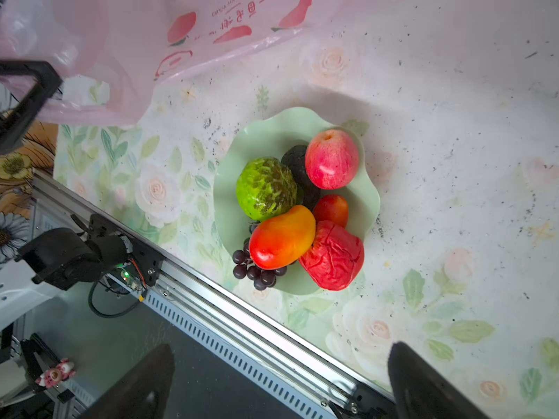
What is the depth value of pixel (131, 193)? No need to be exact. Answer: About 19 in
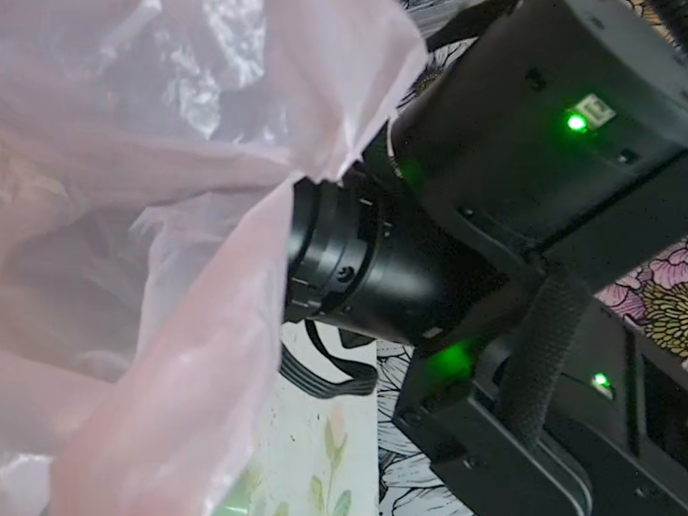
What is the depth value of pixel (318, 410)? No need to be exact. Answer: About 26 in
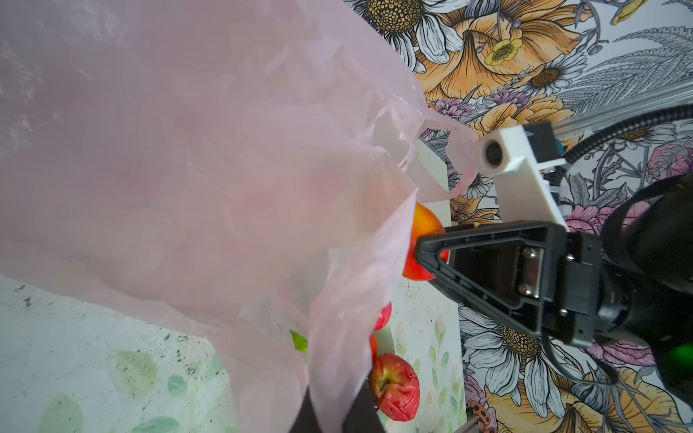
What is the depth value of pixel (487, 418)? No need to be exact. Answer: About 26 in
